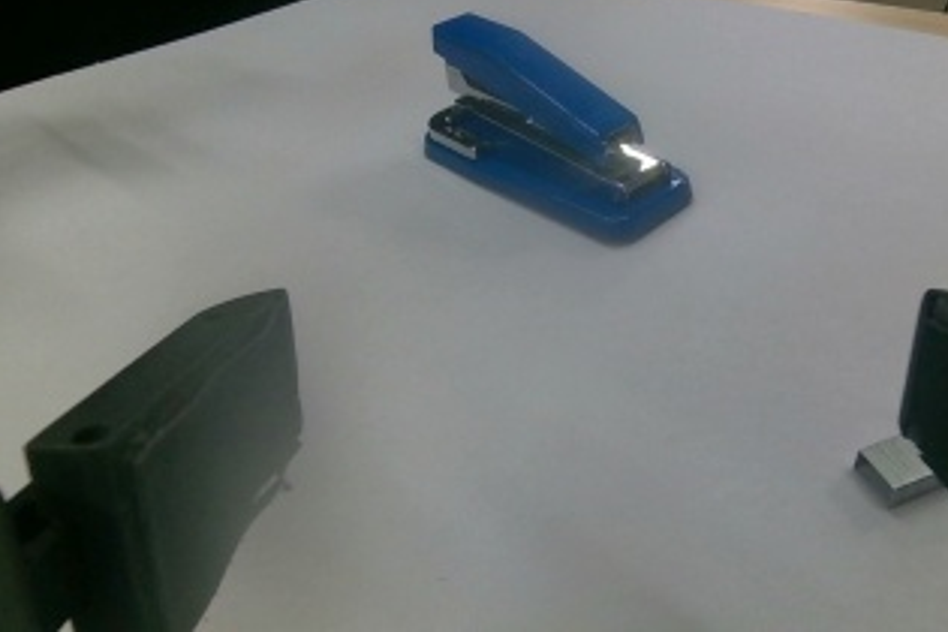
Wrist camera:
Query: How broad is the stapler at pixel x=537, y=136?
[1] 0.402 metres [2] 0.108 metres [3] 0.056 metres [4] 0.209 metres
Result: 3
